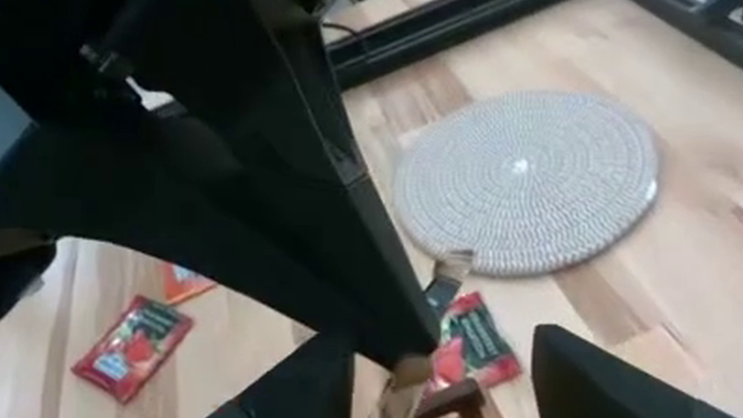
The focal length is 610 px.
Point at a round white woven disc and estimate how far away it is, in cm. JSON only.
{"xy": [528, 180], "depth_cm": 45.1}
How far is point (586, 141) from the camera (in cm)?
46.2
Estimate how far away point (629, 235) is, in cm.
40.3
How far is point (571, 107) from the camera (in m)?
0.494
